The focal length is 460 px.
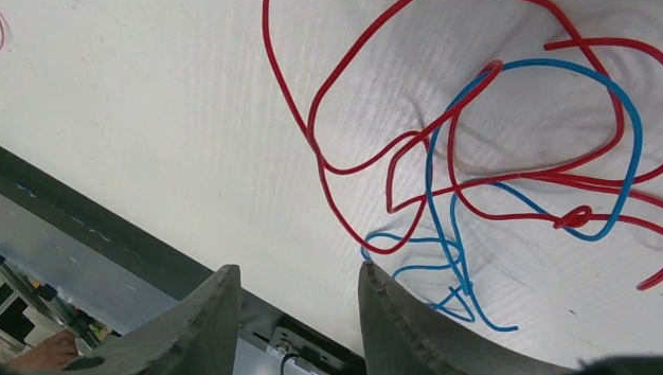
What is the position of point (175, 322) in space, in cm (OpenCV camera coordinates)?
(-3.2, 2.8, 9.0)

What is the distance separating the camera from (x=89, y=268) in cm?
56.2

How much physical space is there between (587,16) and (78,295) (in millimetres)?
822

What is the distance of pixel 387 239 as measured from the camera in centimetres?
23.3

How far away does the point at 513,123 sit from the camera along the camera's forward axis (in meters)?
0.157

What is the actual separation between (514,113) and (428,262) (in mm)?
99

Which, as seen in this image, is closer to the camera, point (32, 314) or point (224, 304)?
point (224, 304)

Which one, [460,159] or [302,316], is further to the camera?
[302,316]

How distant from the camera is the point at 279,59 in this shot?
180mm

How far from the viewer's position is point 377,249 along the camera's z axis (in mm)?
242

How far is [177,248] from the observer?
371mm

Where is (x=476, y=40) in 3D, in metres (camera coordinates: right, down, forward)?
(0.043, -0.044, 0.143)

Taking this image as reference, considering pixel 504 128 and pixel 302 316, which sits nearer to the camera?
pixel 504 128

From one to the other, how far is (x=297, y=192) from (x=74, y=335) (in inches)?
39.11

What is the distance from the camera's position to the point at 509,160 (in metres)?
0.168

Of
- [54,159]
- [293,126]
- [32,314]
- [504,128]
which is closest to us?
[504,128]

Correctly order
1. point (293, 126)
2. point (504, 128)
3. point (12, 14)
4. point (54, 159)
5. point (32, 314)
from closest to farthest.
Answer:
point (504, 128) < point (293, 126) < point (12, 14) < point (54, 159) < point (32, 314)

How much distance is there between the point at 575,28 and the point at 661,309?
4.98 inches

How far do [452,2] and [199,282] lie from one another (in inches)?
13.59

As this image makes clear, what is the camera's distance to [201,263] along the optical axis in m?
0.370

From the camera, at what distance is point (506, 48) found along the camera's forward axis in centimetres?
14.0

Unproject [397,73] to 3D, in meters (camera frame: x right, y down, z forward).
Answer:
(0.022, -0.039, 0.162)

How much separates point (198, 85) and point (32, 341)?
1.131 m
